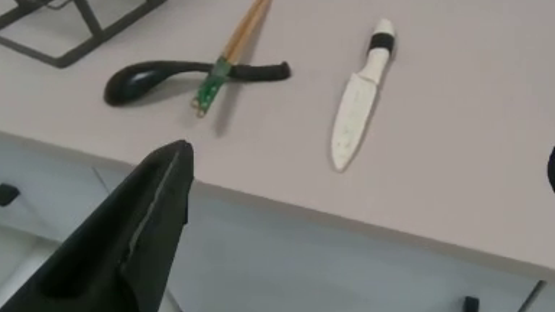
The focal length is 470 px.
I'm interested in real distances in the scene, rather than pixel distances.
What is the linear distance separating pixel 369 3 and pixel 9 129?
388 millimetres

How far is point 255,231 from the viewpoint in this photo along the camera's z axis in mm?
461

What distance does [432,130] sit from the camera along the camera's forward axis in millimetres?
408

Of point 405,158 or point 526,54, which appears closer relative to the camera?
point 405,158

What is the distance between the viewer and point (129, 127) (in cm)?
43.0

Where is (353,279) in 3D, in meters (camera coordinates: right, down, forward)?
(0.079, 0.128, 0.478)

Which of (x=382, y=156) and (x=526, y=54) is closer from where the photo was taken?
(x=382, y=156)

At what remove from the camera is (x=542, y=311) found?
40.1 cm

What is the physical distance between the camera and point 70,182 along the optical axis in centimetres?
50.1

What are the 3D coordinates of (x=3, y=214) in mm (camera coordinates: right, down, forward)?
(-337, 74, 639)

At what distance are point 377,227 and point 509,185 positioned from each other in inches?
4.57

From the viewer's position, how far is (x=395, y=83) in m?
0.452

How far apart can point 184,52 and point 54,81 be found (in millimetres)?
122

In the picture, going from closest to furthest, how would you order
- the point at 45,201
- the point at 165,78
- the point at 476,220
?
the point at 476,220 < the point at 165,78 < the point at 45,201

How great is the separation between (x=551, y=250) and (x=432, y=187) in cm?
9.9

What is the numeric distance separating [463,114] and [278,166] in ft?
0.581

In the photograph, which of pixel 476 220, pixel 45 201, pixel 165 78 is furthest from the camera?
pixel 45 201

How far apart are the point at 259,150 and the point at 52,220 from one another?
32.9 centimetres

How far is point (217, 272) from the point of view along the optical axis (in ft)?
1.869

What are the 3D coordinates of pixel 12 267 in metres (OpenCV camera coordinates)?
(-0.419, 0.181, 0.814)

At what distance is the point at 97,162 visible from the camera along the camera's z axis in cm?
41.8

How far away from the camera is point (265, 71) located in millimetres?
459
